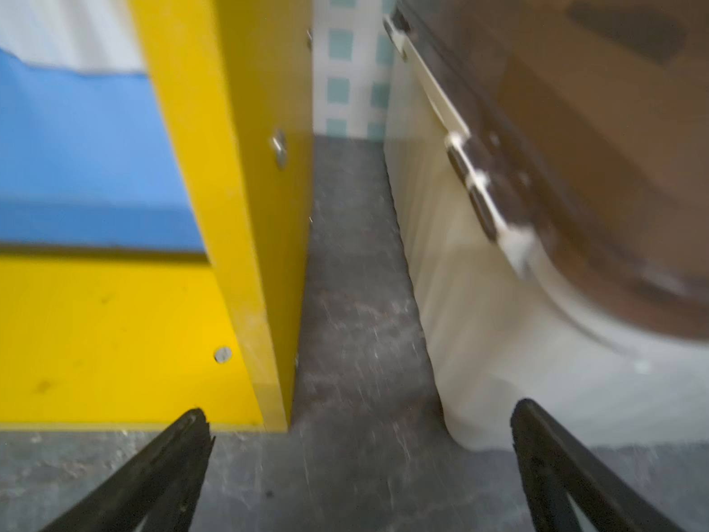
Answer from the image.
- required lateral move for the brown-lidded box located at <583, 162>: Right
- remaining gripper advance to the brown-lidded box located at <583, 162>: 1.5 cm
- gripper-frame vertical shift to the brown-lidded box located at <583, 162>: 7.5 cm up
